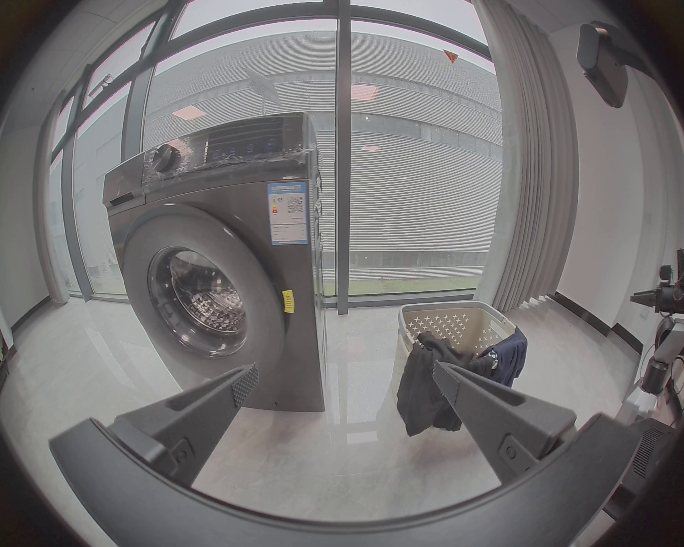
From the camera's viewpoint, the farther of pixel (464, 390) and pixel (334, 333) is pixel (334, 333).
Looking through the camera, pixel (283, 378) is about 18.5 in away.
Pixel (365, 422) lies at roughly 20.7 in from the camera.
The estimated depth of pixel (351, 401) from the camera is 23.9 in.
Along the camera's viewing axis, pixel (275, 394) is 19.6 in out.
